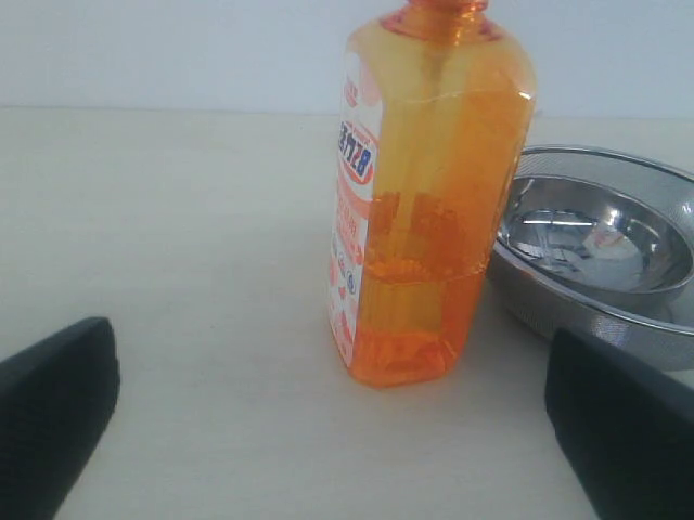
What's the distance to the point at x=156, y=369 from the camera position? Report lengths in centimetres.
About 32.8 cm.
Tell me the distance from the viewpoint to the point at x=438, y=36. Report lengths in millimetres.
About 232 mm.
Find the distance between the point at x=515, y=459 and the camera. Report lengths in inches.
About 11.5 in.
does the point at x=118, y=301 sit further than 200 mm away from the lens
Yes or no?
Yes.
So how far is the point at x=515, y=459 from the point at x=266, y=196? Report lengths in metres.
About 0.313 m.
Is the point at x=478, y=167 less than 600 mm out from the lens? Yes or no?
Yes.
